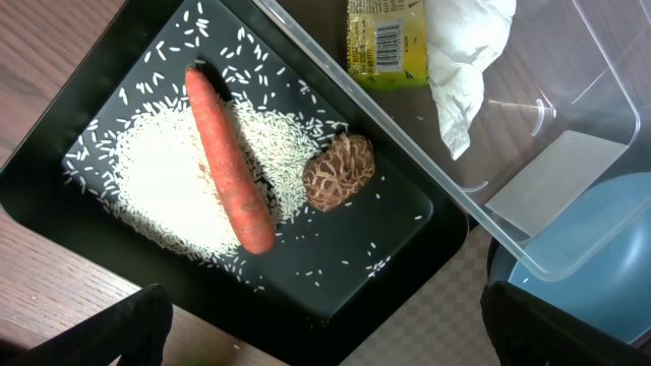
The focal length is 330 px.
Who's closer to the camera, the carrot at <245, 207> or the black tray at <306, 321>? carrot
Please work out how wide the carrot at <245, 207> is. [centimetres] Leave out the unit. 2.3
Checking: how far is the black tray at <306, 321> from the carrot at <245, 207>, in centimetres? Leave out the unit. 14.2
